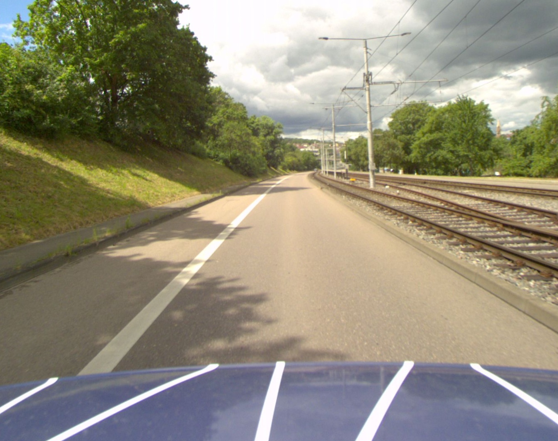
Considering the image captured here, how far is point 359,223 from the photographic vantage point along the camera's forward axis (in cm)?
1139

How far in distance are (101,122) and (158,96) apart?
4599 mm

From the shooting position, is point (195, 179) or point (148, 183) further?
point (195, 179)

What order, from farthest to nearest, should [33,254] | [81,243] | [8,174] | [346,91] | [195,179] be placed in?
1. [195,179]
2. [346,91]
3. [8,174]
4. [81,243]
5. [33,254]

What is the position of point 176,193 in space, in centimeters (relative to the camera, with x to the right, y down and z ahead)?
(-542, -149, 2013)

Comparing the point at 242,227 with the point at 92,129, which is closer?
the point at 242,227

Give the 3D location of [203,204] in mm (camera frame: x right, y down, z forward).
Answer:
(-3509, -831, 17658)

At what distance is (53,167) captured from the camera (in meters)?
15.2

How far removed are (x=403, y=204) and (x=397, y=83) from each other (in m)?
13.7

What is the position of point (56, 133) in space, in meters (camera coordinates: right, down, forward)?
(-11.22, -4.44, 18.80)

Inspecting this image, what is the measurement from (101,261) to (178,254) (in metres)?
1.44

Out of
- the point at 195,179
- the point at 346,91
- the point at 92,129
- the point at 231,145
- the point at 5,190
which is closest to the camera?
the point at 5,190

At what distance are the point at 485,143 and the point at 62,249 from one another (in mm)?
56398

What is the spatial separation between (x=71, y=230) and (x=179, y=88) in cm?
1802

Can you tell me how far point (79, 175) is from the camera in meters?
15.8

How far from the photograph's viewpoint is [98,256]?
26.5ft

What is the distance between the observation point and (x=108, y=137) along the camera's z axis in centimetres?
2489

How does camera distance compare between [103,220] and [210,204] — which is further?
[210,204]

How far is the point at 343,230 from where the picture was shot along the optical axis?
10367mm

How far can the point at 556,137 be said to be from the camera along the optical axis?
33121mm

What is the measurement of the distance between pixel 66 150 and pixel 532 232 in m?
19.2

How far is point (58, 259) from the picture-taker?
704cm

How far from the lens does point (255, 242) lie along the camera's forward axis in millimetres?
8869
